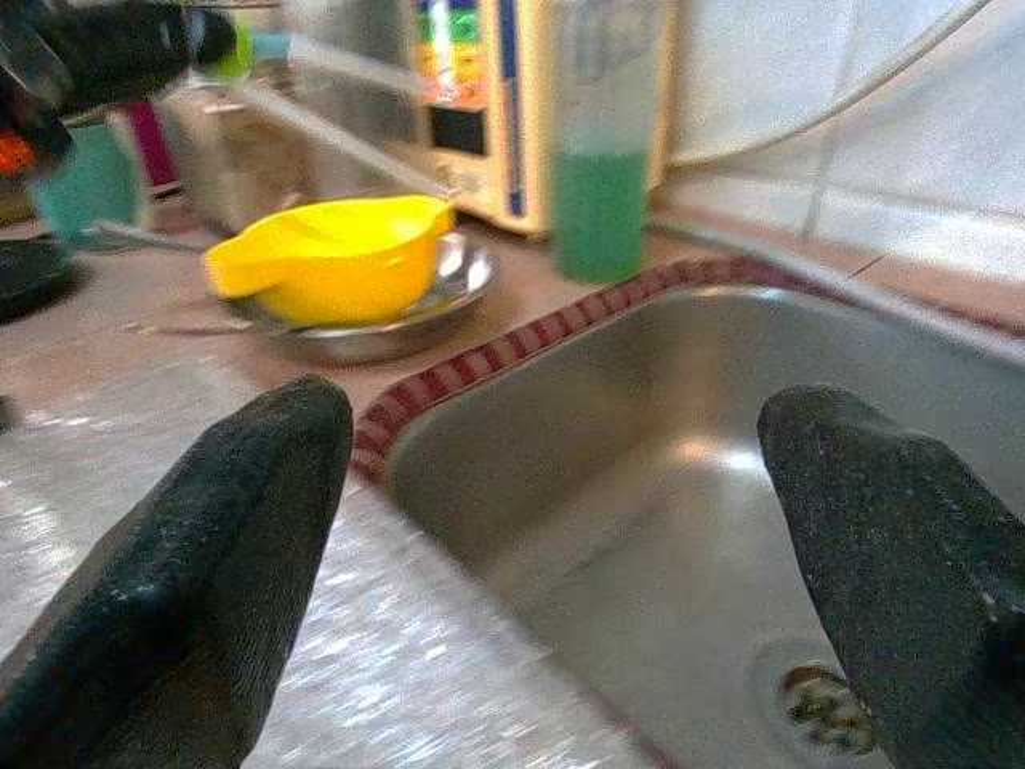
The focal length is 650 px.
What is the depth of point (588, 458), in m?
0.437
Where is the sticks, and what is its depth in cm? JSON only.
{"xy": [353, 61], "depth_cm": 44.9}
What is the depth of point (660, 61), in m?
0.370
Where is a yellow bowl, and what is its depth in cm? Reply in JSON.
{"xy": [333, 258], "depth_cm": 31.4}
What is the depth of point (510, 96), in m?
0.415
